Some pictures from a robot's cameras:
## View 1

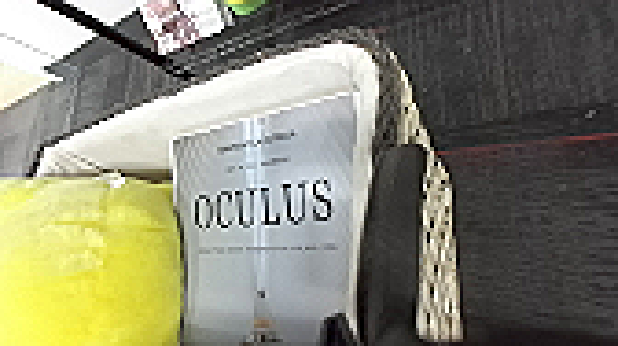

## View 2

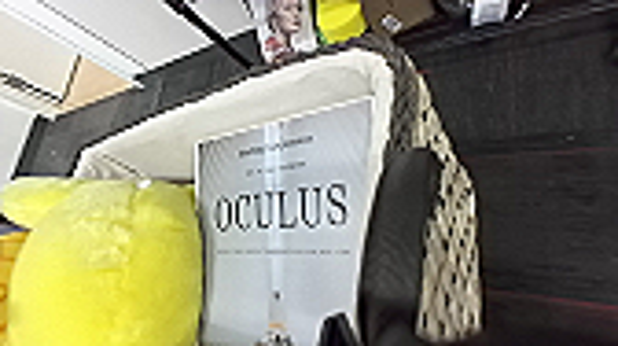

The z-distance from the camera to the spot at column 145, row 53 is 162.7 centimetres.
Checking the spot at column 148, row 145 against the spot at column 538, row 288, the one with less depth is the spot at column 148, row 145.
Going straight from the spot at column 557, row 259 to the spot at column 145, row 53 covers 182.4 centimetres.
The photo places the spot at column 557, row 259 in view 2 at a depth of 68.5 centimetres.
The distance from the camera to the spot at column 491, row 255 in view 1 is 51.5 centimetres.
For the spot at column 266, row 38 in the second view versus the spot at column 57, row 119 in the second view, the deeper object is the spot at column 57, row 119 in the second view.
